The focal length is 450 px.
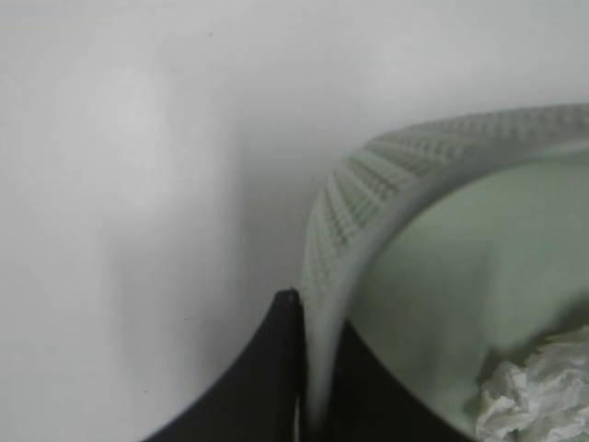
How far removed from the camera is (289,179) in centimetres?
18.7

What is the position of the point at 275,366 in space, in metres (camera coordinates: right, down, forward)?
(-0.004, 0.029, 0.082)

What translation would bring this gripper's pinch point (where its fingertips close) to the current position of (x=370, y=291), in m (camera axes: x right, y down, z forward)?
(0.024, -0.002, 0.043)

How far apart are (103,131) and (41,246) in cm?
5.3

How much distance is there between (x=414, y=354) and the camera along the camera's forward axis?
168mm

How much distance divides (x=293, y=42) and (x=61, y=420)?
0.187 meters

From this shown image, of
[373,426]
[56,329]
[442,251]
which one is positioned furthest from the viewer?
[56,329]

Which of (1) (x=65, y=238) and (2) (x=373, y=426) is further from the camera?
(1) (x=65, y=238)

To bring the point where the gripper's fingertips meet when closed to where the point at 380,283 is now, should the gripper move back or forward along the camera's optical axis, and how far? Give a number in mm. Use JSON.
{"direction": "forward", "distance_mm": 43}

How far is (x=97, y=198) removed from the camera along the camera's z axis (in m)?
0.182

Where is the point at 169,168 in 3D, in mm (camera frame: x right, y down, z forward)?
(-51, -16, 182)

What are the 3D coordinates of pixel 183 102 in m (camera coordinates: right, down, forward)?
(-0.045, -0.041, 0.178)

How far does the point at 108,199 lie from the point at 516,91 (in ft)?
0.564

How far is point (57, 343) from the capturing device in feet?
0.627

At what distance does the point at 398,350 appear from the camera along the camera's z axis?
0.544ft

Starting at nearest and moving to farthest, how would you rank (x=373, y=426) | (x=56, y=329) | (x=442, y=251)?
(x=373, y=426) < (x=442, y=251) < (x=56, y=329)

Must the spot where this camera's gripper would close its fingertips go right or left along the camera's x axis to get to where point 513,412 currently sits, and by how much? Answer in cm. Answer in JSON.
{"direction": "right", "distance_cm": 7.8}

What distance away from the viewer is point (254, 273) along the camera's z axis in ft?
0.634

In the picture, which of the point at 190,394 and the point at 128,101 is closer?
the point at 128,101

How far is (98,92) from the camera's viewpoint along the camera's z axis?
17.4cm

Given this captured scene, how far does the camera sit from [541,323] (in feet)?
0.583

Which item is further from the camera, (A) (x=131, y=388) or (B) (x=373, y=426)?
(A) (x=131, y=388)

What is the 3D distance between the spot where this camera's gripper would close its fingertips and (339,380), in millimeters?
43

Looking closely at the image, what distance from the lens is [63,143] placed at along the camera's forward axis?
0.176 m

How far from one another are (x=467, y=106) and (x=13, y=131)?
17.9cm

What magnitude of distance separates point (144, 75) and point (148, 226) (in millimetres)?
60
